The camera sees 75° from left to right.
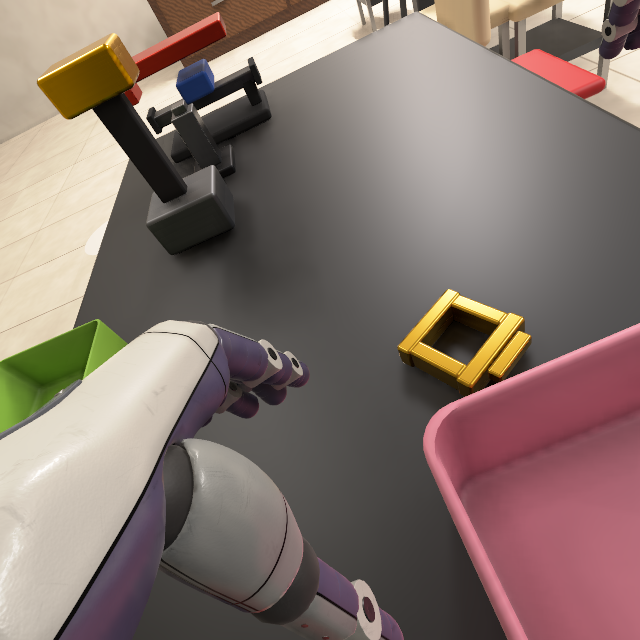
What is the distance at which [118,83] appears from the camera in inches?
23.37

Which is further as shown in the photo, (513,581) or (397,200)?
(397,200)

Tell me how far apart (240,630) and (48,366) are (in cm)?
48.5

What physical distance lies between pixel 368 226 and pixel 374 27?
11.463ft

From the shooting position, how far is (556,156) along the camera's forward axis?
0.582 meters

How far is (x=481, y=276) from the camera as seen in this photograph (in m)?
0.496

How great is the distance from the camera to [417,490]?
370 mm

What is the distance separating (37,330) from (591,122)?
2.585m

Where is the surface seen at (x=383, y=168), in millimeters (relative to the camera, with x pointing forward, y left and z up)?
(720, -110, 262)

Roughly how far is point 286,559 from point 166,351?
6.2 cm

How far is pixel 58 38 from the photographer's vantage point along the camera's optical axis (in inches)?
215.02

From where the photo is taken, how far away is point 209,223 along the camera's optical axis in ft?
2.462

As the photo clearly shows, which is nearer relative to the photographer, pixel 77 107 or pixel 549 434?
pixel 549 434

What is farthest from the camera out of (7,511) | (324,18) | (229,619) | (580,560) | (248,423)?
(324,18)

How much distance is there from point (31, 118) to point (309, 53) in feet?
15.643

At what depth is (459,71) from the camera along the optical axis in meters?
0.847

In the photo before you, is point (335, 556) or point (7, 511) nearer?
point (7, 511)

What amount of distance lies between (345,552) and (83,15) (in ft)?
23.447

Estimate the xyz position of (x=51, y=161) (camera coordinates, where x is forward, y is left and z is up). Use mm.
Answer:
(4485, 2891, 1706)

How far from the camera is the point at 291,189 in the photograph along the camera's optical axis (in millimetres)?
788

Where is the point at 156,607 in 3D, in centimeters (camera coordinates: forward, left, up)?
(38.7, 15.2, -26.7)

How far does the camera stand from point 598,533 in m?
0.300

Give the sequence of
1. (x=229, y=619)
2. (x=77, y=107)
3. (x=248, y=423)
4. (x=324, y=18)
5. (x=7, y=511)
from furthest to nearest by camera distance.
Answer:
(x=324, y=18), (x=77, y=107), (x=248, y=423), (x=229, y=619), (x=7, y=511)
